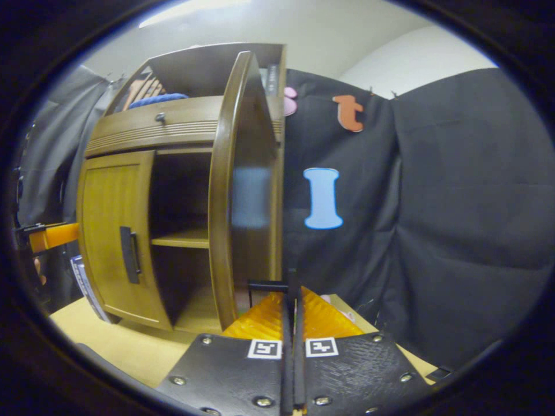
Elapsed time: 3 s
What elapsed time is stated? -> 3 seconds
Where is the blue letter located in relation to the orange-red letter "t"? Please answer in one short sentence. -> The blue letter is below and slightly to the left of the orange-red letter "t".
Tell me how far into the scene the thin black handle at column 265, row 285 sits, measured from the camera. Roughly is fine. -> 0.12 meters.
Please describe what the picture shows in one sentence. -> A gripper with orange fingers is positioned in front of a wooden cabinet with an open door, beside a black curtain decorated with colourful letters.
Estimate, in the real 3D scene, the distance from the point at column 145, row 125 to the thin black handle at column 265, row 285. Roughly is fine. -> Straight line: 0.46 meters.
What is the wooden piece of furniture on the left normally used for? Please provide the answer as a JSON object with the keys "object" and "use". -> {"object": "wooden cabinet", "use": "storing items"}
